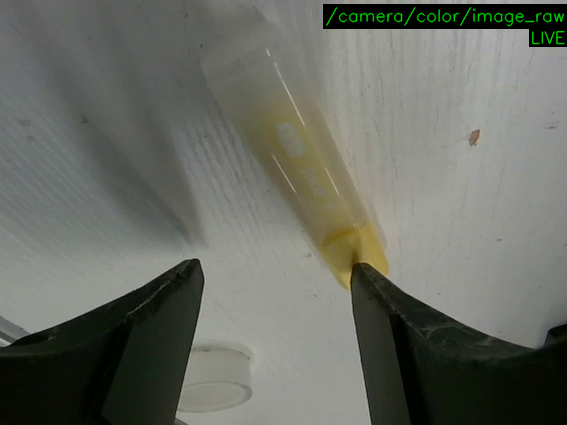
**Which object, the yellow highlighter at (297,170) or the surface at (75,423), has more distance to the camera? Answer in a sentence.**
Between the surface at (75,423) and the yellow highlighter at (297,170), the one that lies farther from the camera is the yellow highlighter at (297,170).

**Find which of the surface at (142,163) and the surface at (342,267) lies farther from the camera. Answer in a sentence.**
Of the surface at (142,163) and the surface at (342,267), the one sitting further away is the surface at (342,267).

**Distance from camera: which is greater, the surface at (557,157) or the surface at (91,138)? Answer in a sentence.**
Between the surface at (557,157) and the surface at (91,138), the object deeper in the scene is the surface at (557,157).

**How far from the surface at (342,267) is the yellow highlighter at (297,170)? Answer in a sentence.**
The actual distance between the yellow highlighter at (297,170) and the surface at (342,267) is close to 4.6 cm.

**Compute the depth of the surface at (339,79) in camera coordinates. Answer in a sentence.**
The depth at the surface at (339,79) is 11.3 cm.

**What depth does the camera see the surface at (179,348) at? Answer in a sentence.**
In camera coordinates, the surface at (179,348) has a depth of 11.8 cm.

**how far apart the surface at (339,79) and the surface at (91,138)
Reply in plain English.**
Straight-line distance, the surface at (339,79) to the surface at (91,138): 7.5 cm.

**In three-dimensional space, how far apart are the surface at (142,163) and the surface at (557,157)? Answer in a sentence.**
The real-world distance between the surface at (142,163) and the surface at (557,157) is approximately 15.1 cm.

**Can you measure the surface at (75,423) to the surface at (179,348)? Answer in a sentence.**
The distance separating the surface at (75,423) and the surface at (179,348) is roughly 5.5 cm.

